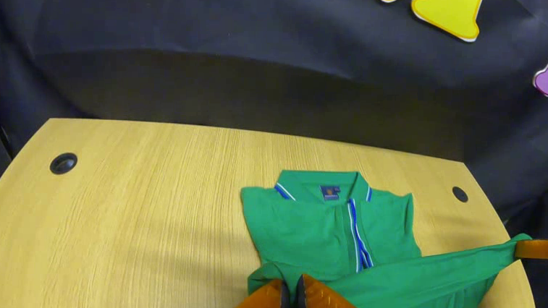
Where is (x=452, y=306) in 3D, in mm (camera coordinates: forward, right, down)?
(131, 179, 168)

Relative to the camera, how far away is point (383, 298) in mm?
136

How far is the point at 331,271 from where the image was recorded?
0.178 meters

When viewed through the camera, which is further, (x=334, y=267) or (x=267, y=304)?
(x=334, y=267)

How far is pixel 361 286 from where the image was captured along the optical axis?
14.1 cm

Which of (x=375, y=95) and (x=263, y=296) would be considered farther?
(x=375, y=95)

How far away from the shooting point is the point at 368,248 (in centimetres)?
19.6

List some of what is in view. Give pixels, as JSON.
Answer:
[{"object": "desk", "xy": [129, 231]}]

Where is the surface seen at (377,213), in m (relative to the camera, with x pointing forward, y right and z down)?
(0.234, 0.117, 0.074)

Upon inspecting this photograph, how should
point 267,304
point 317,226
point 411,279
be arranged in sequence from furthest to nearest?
point 317,226 > point 411,279 > point 267,304

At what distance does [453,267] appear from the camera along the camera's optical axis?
0.149m

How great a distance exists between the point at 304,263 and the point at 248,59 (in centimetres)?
25.9

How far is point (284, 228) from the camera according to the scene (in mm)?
213

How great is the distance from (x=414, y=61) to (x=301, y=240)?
281mm

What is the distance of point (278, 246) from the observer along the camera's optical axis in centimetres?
19.7

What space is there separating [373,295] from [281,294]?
9.8 cm

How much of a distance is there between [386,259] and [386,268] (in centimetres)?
4.6

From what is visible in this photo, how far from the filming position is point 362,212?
22.9 centimetres
